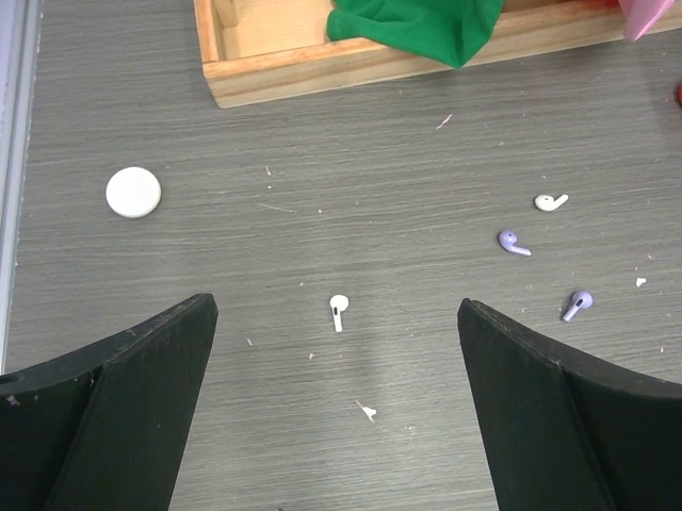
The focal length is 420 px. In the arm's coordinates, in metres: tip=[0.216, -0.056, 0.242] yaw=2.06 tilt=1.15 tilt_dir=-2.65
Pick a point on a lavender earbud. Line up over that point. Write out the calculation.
Lavender earbud: pixel (507, 238)
Going straight down, the gripper lands at: (336, 345)
Gap right in the image ≈ 0.157 m
Gap up in the image ≈ 0.097 m
Image right, in the arm's axes = (cos(yaw), sin(yaw)) = (cos(2.06), sin(2.06)) = (-0.470, 0.883)
Image up, in the arm's axes = (-sin(yaw), cos(yaw)) = (-0.883, -0.470)
Move = gap right × image right + gap up × image up = 0.157 × (-0.470, 0.883) + 0.097 × (-0.883, -0.470) = (-0.159, 0.093) m
New position = tip + move = (0.216, -0.056) + (-0.159, 0.093) = (0.057, 0.037) m
Distance to move = √((-0.159)² + 0.093²) = 0.184 m
Lined up before the move (within 0.02 m)? 0.184 ≥ 0.02, so no
